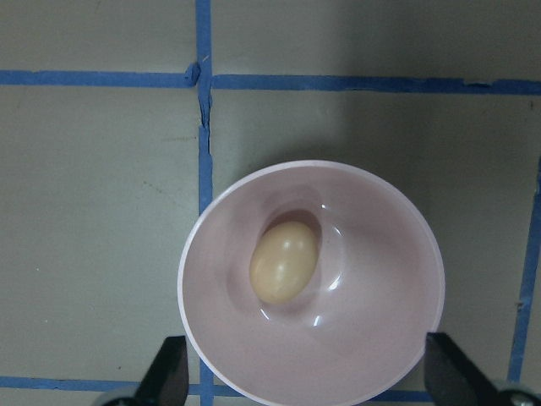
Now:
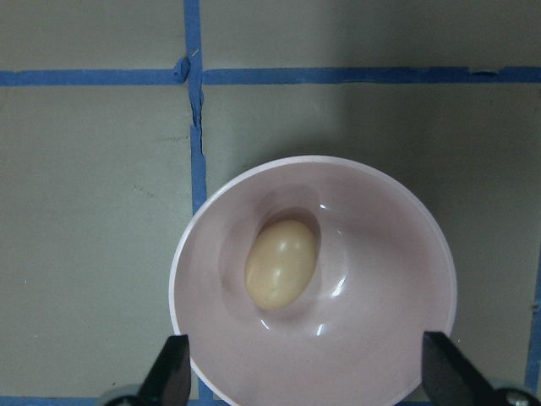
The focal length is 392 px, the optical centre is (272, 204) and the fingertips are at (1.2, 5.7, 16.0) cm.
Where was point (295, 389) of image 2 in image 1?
[292, 375]
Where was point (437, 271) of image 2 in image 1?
[427, 269]
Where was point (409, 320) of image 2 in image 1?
[400, 314]
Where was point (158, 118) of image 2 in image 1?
[168, 119]
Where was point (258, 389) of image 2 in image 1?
[257, 374]
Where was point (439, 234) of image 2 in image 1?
[431, 235]
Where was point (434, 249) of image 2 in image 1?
[425, 249]
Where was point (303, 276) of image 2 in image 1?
[305, 273]
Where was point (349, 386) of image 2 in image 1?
[343, 374]
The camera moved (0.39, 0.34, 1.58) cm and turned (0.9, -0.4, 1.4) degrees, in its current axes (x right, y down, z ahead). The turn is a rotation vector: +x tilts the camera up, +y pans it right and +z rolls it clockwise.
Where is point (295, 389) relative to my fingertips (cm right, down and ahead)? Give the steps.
In image 1: (292, 375)
Lens distortion: small
Without the rotation = (292, 375) rotated by (-0.9, 0.4, -1.4) degrees = (299, 382)
Disparity in y = 382 - 389 = -7 px, too small to triangulate
Depth ≈ 23.2 cm
Right of the camera = (x - centre x) × depth / focal length = (295 - 272) × 23.2 / 392 = 1.4 cm
Down from the camera = (y - centre y) × depth / focal length = (389 - 204) × 23.2 / 392 = 10.9 cm
Offset = (right, down, depth) - fingertips = (1.4, 10.9, 23.2) - (1.2, 5.7, 16.0) = (0.2, 5.2, 7.2) cm
Would the fingertips close on that exact spot? no
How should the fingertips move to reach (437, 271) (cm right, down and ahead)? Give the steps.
In image 1: (427, 269)
Lens distortion: small
Without the rotation = (427, 269) rotated by (-0.9, 0.4, -1.4) degrees = (432, 272)
Disparity in x = 432 - 437 = -5 px, too small to triangulate
Depth ≈ 20.9 cm
Right of the camera = (x - centre x) × depth / focal length = (437 - 272) × 20.9 / 392 = 8.8 cm
Down from the camera = (y - centre y) × depth / focal length = (271 - 204) × 20.9 / 392 = 3.6 cm
Offset = (right, down, depth) - fingertips = (8.8, 3.6, 20.9) - (1.2, 5.7, 16.0) = (7.6, -2.1, 4.9) cm
Would the fingertips close on that exact spot? no
